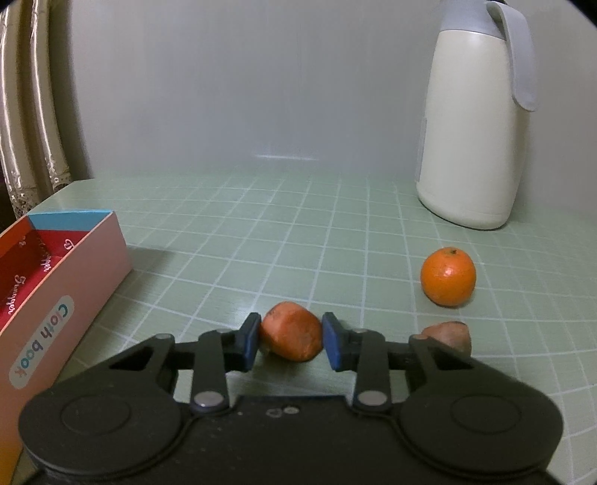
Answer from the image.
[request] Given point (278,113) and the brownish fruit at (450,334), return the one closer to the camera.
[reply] Comparing point (278,113) and the brownish fruit at (450,334), the smaller distance from the camera belongs to the brownish fruit at (450,334).
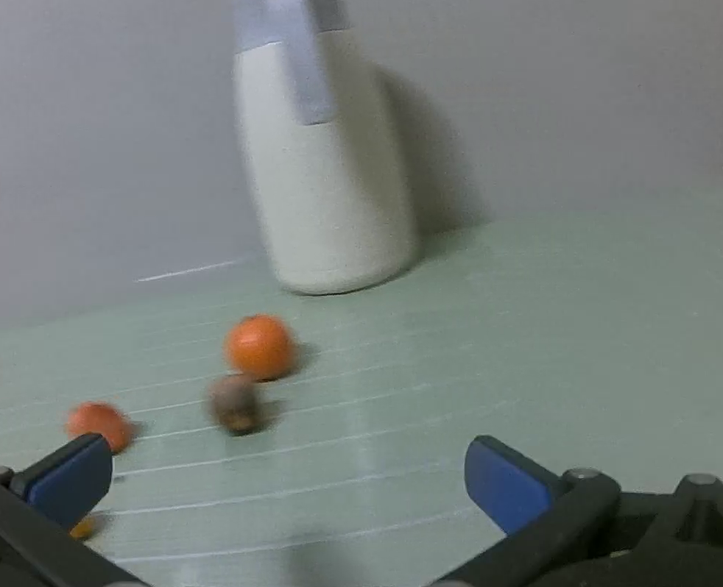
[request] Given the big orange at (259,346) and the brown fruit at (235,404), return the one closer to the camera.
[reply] Comparing the big orange at (259,346) and the brown fruit at (235,404), the smaller distance from the camera belongs to the brown fruit.
